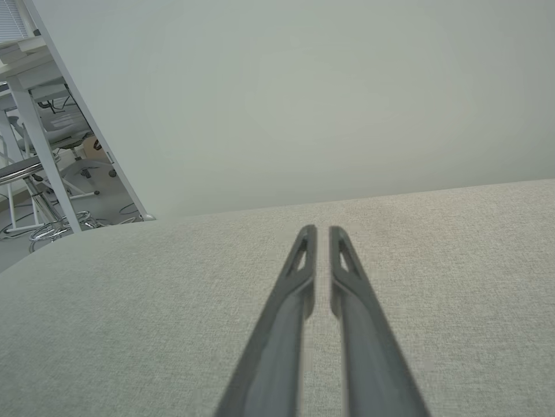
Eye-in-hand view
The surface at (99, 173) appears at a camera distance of 115.7 inches.
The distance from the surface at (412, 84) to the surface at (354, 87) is 4.4 inches.
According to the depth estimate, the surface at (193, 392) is 9.0 inches from the camera.
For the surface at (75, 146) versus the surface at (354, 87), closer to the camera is the surface at (354, 87).
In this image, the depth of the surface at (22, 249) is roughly 70.1 inches.
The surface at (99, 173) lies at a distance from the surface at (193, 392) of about 126.5 inches.
